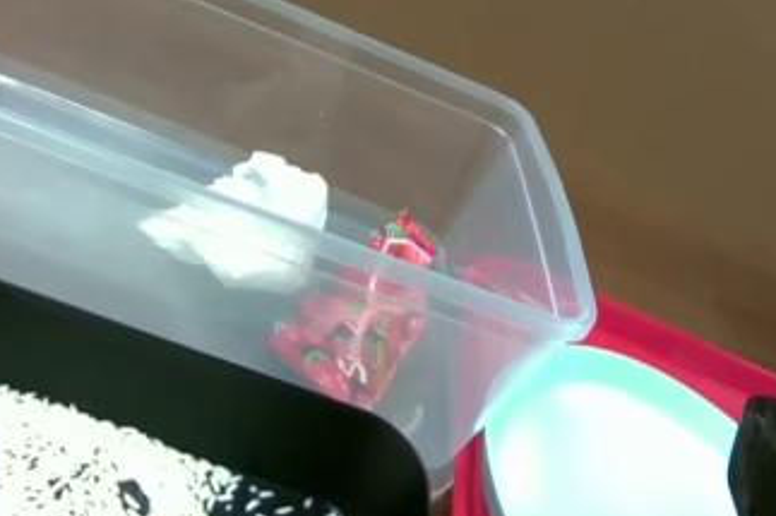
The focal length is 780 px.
**Q: how far are the fingertips from the black tray at (70,387) (centimeters)?**
around 20.8 centimetres

**From the camera, how far is the plate at (611,483) (centimeters)?**
around 35.5 centimetres

**In the end effector's frame, what is the left/right and up/down move toward the plate at (611,483) (centimeters)?**
right 11.5 centimetres, down 21.7 centimetres

